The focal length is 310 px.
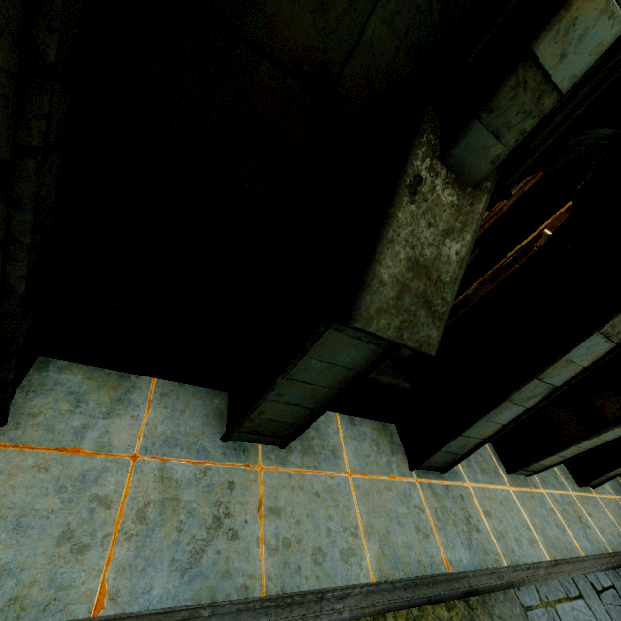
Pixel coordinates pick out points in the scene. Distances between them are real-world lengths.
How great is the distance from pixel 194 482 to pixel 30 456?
1165mm

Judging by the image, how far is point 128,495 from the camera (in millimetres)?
2330

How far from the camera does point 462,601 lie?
3.57 metres

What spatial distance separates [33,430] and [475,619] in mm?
4844

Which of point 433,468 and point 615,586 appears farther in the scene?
point 615,586

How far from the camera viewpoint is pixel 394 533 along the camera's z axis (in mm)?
3344

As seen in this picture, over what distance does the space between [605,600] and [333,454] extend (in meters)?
5.47

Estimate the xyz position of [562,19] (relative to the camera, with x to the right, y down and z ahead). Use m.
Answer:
(1.20, -1.39, 1.48)

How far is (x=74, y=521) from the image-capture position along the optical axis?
208 centimetres

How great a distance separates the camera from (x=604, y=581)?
524 cm

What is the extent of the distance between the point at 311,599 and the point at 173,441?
1785 millimetres

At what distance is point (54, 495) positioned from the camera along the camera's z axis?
2115 mm

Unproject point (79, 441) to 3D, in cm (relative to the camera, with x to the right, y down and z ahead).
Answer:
(-178, 100, 239)

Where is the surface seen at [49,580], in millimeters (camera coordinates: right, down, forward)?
(-1562, 1614, 1854)

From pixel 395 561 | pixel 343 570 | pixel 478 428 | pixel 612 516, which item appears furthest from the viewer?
pixel 612 516

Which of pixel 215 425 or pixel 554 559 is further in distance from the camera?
pixel 554 559

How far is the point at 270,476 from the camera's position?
3018 millimetres

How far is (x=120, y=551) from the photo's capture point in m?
2.10

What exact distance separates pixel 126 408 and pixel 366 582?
105 inches

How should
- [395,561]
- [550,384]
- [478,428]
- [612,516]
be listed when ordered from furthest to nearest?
1. [612,516]
2. [478,428]
3. [550,384]
4. [395,561]

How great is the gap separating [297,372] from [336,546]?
1.83 metres

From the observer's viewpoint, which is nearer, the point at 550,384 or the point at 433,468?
the point at 550,384

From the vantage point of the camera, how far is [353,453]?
3.78m
